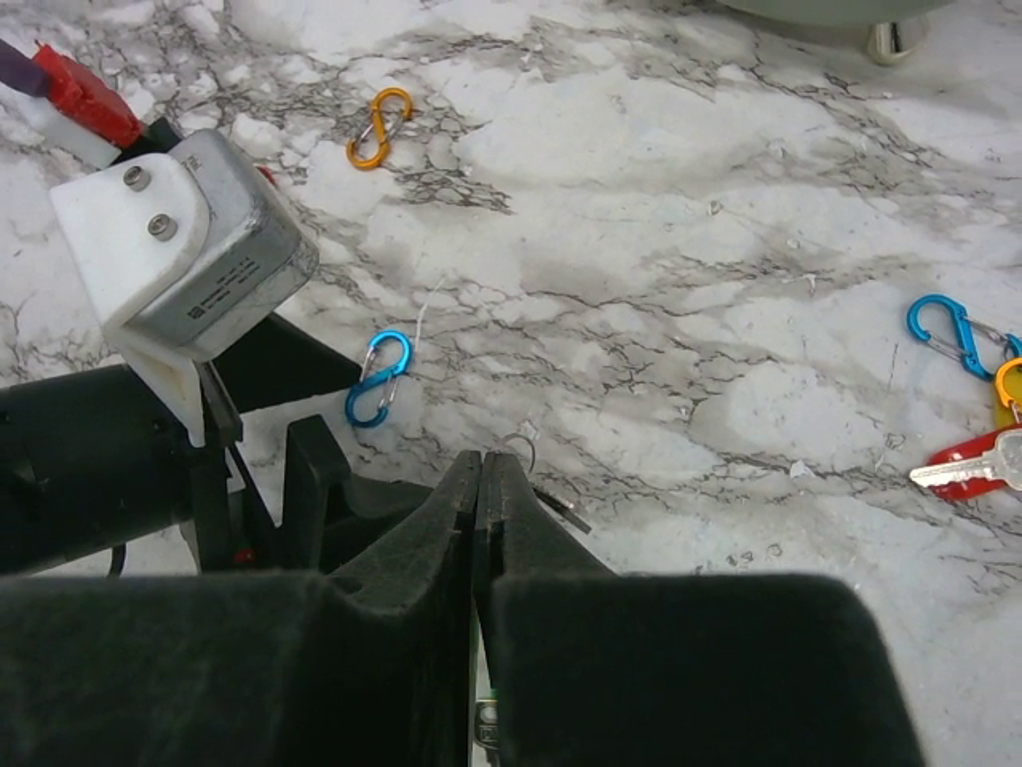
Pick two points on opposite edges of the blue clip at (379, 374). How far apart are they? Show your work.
True size ≈ 5.3 cm
Edges: (357, 427), (398, 332)
Size in the image = √((398 − 357)² + (427 − 332)²) = 103 px
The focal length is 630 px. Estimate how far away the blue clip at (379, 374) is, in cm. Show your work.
Distance from the camera = focal length × true size / size in the image = 630 × 5.3 / 103 = 32.4 cm
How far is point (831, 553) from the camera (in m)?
0.27
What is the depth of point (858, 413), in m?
0.28
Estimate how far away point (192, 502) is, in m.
0.18
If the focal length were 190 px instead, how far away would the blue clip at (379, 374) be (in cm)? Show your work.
Distance from the camera = focal length × true size / size in the image = 190 × 5.3 / 103 = 9.8 cm
